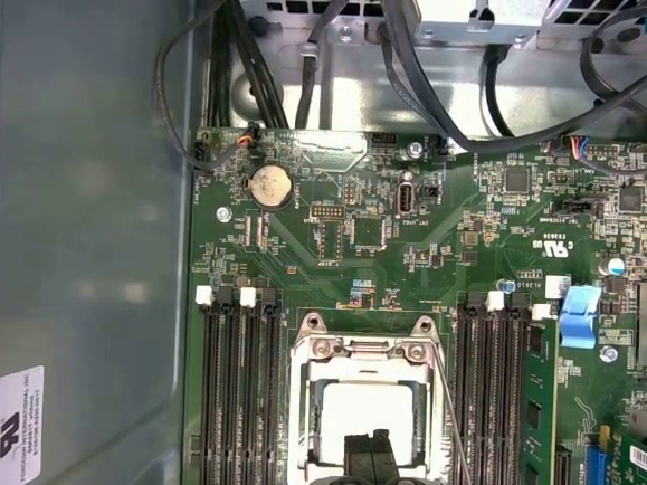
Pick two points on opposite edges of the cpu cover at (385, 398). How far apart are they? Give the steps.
Physical size: about 7.9 cm
Edge pixels: (288, 404), (450, 395)
Size in pixels = sqrt((450 - 288)^2 + (404 - 395)^2) = 162 px
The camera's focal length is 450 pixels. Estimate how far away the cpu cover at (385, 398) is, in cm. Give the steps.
Distance = focal length * physical size / size in pixels = 450 * 7.9 / 162 = 21.9 cm
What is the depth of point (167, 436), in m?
0.205
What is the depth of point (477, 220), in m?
0.221
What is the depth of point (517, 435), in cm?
21.5
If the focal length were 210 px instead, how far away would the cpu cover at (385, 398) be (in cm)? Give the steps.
Distance = focal length * physical size / size in pixels = 210 * 7.9 / 162 = 10.2 cm
